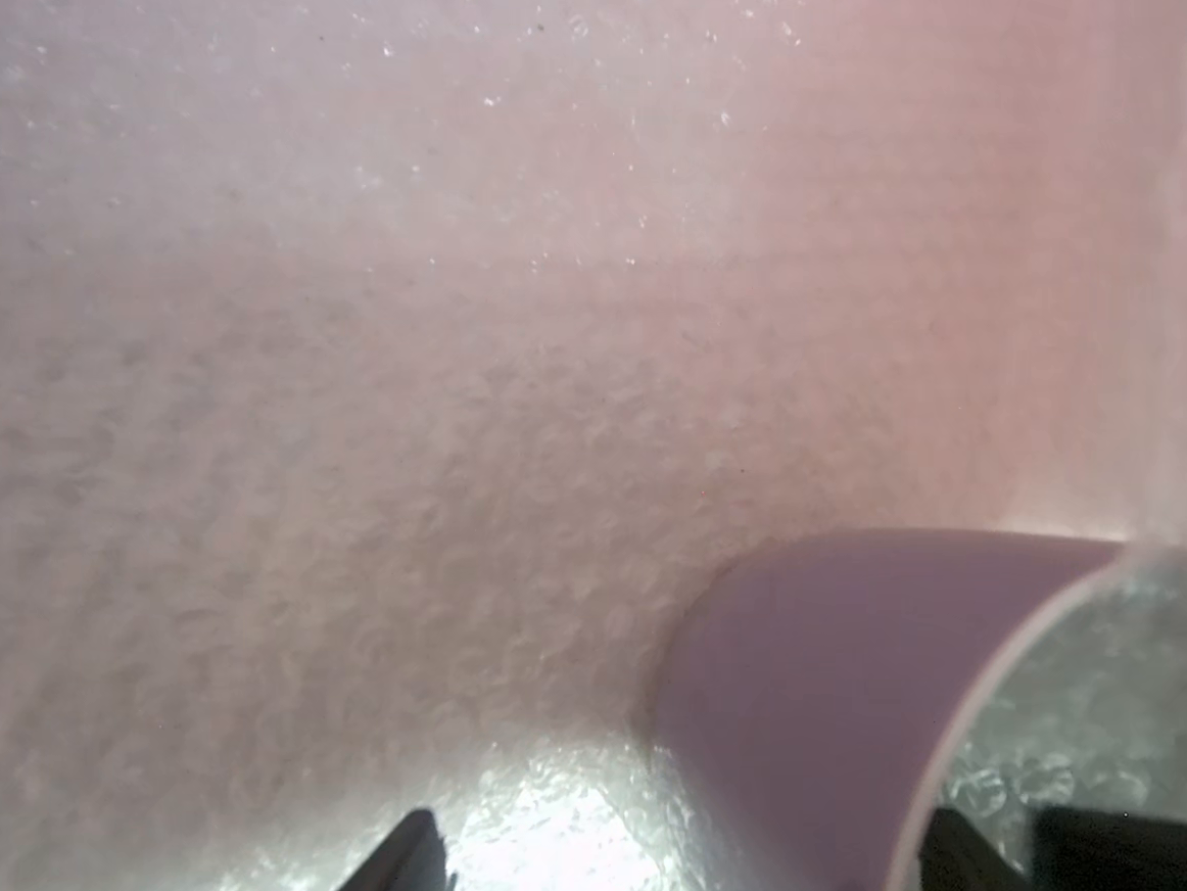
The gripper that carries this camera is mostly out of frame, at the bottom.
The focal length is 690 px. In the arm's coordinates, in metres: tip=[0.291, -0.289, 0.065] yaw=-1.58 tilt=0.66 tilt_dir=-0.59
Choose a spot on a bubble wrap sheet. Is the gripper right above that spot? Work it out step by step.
Bubble wrap sheet: pixel (321, 264)
Going straight down, the gripper lands at: (580, 749)
Error right in the picture ≈ -0.049 m
Error up in the picture ≈ 0.087 m
Picture right, in the arm's axes = (cos(yaw), sin(yaw)) = (cos(-1.58), sin(-1.58)) = (-0.009, -1.000)
Picture up, in the arm's axes = (-sin(yaw), cos(yaw)) = (1.000, -0.009)
Move = error right × picture right + error up × picture up = -0.049 × (-0.009, -1.000) + 0.087 × (1.000, -0.009) = (0.087, 0.048) m
Target = tip + move = (0.291, -0.289) + (0.087, 0.048) = (0.378, -0.241) m
Length of the move = √(0.087² + 0.048²) = 0.099 m
Lined up (within 0.02 m)? 0.099 ≥ 0.02, so no
